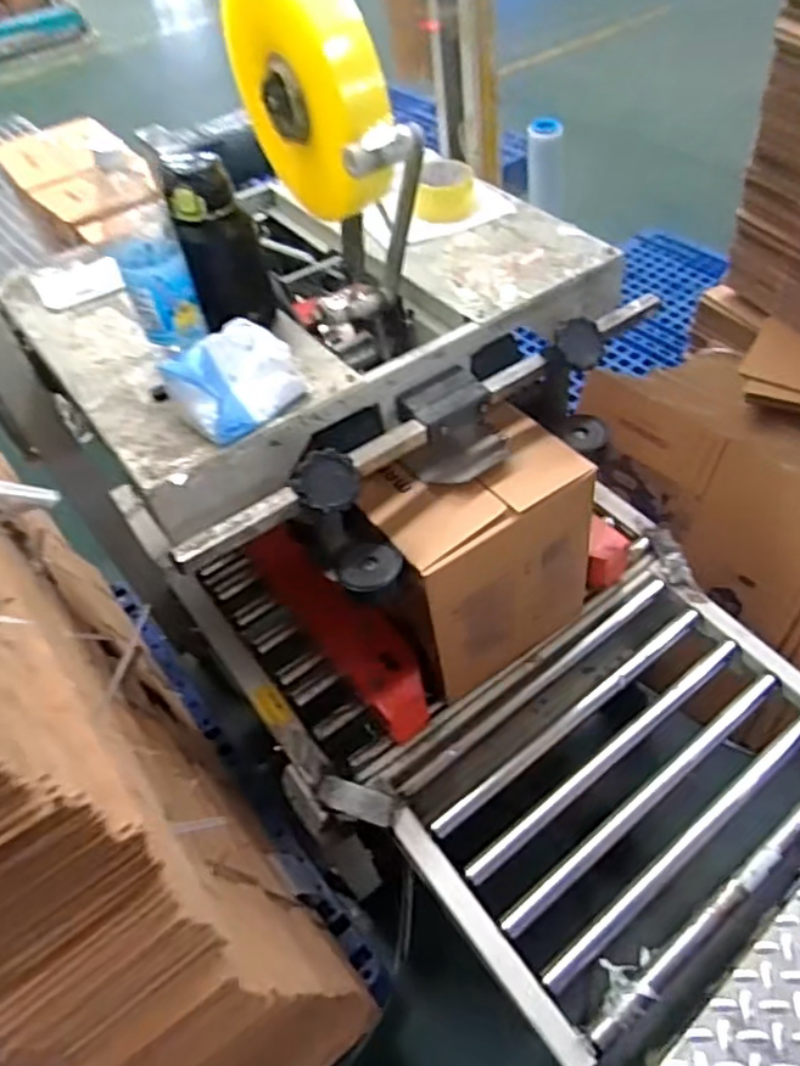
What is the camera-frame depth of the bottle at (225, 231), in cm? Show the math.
Opposite edges: (197, 151), (260, 326)
Real size parallel to the image plane ≈ 20.6 cm
Size in pixels = √((260 - 197)² + (326 - 151)²) = 186 px
Focal length ≈ 740 px
Depth = focal length × real size / size in pixels = 740 × 20.6 / 186 = 82.0 cm
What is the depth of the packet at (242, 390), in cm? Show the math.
Opposite edges: (178, 410), (291, 350)
Real size parallel to the image plane ≈ 13.2 cm
Size in pixels = √((291 - 178)² + (410 - 350)²) = 128 px
Depth = focal length × real size / size in pixels = 740 × 13.2 / 128 = 76.3 cm
